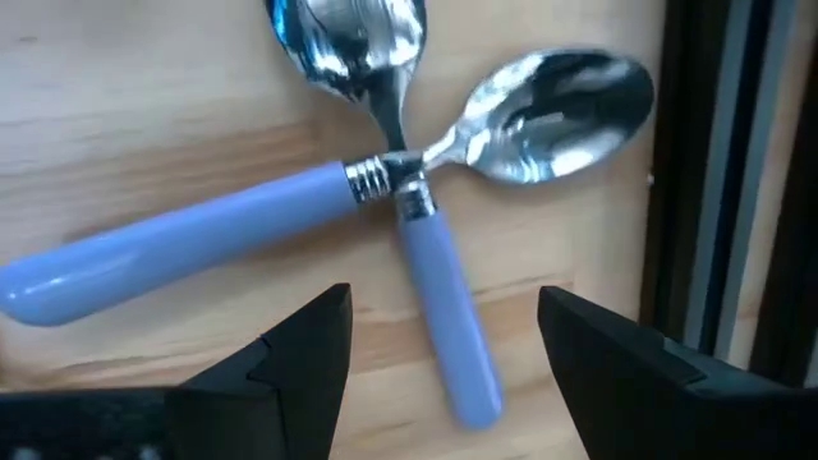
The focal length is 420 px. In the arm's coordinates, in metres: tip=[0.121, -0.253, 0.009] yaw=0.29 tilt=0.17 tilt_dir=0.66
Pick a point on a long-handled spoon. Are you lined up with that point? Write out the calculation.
Long-handled spoon: at (192, 237)
Going straight down, the gripper lands at: (445, 279)
Error right in the image: about -0.065 m
Error up in the image: about 0.019 m
Image right, in the arm's axes = (cos(yaw), sin(yaw)) = (cos(0.29), sin(0.29)) = (0.958, 0.286)
Image up, in the arm's axes = (-sin(yaw), cos(yaw)) = (-0.286, 0.958)
Move = error right * image right + error up * image up = -0.065 * (0.958, 0.286) + 0.019 * (-0.286, 0.958) = (-0.068, 0.000) m
New position = tip + move = (0.121, -0.253) + (-0.068, 0.000) = (0.053, -0.253) m
Distance to move = sqrt((-0.068)^2 + 0.000^2) = 0.068 m
Lined up (within 0.02 m)? 0.068 >= 0.02, so no
